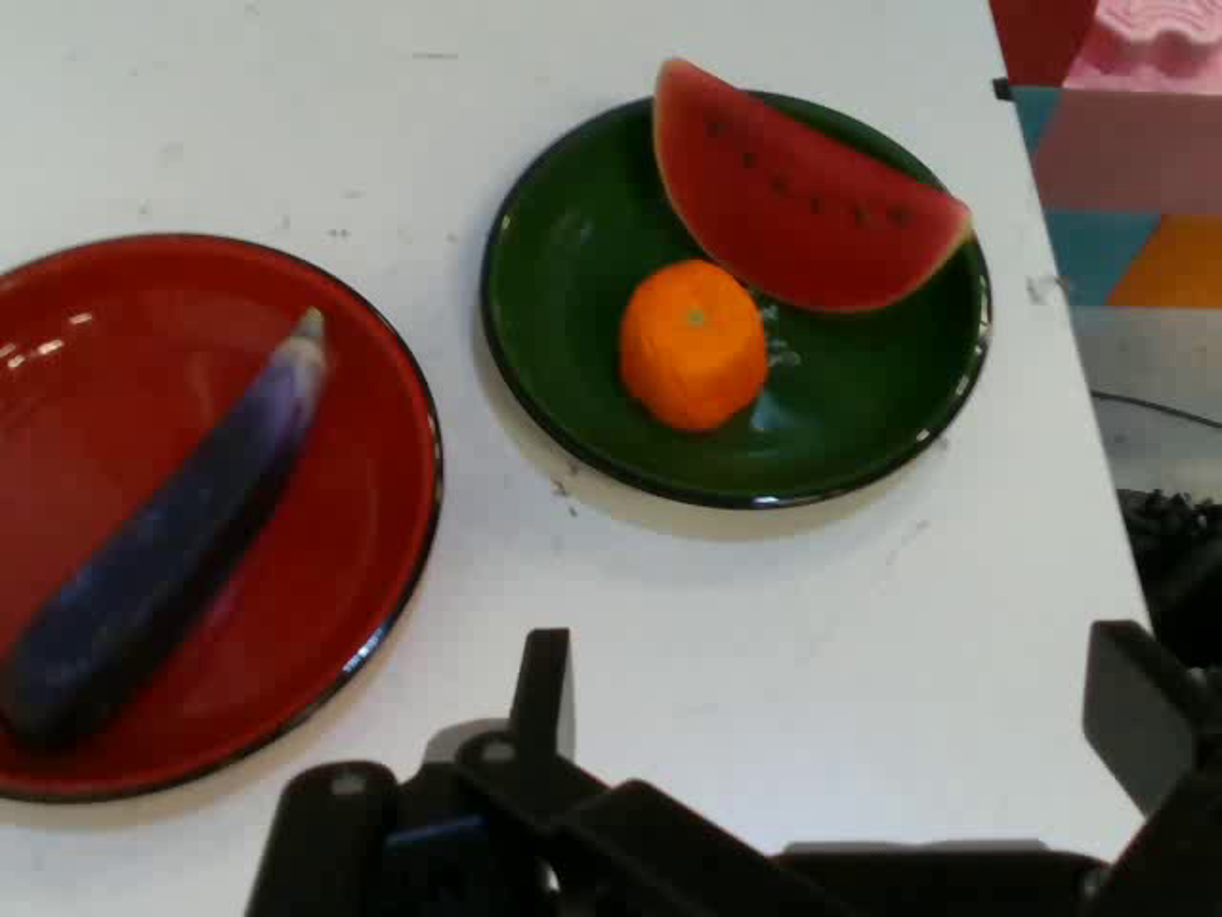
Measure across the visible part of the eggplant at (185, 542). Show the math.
Real size: about 16.9 cm
Edge pixels: (13, 733), (320, 395)
Size in the image = sqrt((320 - 13)^2 + (733 - 395)^2) = 457 px
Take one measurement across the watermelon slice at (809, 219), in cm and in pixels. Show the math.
Real size: about 13.4 cm
Edge pixels: (655, 141), (929, 280)
Size in the image = sqrt((929 - 655)^2 + (280 - 141)^2) = 307 px
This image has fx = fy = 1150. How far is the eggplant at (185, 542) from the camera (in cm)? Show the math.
Depth = focal length * real size / size in the image = 1150 * 16.9 / 457 = 42.5 cm
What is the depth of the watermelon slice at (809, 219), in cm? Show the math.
Depth = focal length * real size / size in the image = 1150 * 13.4 / 307 = 50.2 cm
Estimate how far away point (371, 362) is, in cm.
48.8
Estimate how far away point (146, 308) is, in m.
0.514
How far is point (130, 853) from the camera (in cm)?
41.8
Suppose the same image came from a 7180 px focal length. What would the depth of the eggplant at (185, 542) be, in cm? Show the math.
Depth = focal length * real size / size in the image = 7180 * 16.9 / 457 = 265.5 cm
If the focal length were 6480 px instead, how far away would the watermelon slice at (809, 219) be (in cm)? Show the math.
Depth = focal length * real size / size in the image = 6480 * 13.4 / 307 = 282.8 cm
